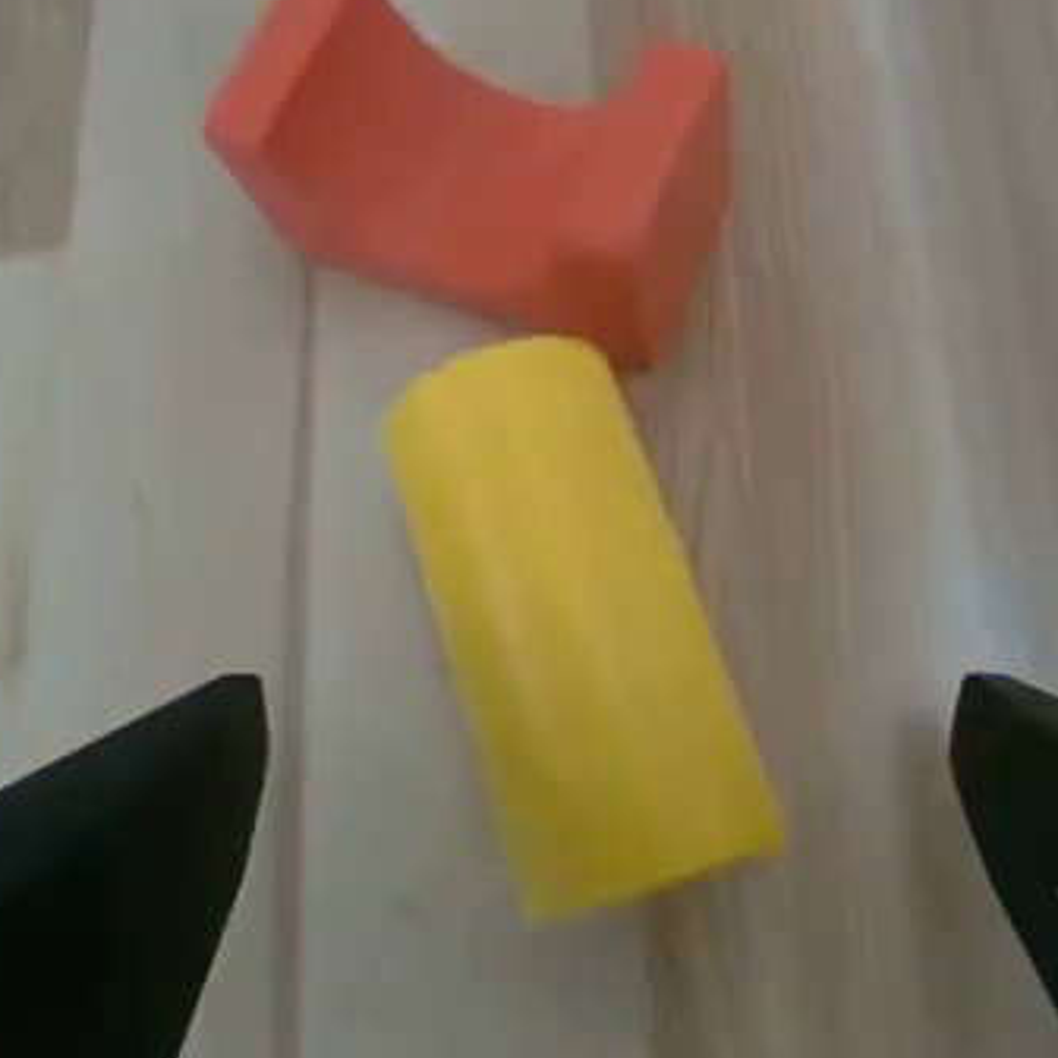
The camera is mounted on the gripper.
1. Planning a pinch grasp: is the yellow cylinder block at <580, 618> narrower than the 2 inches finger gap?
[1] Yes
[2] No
[1] Yes
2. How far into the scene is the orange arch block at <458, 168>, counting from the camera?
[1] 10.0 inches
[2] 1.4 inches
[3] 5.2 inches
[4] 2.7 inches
[3] 5.2 inches
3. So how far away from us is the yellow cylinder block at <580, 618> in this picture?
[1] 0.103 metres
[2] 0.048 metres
[1] 0.103 metres
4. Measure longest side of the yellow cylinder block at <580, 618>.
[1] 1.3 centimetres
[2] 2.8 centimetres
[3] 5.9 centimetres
[3] 5.9 centimetres
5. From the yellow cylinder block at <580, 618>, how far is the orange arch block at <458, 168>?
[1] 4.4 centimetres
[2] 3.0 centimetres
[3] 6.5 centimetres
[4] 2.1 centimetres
[3] 6.5 centimetres
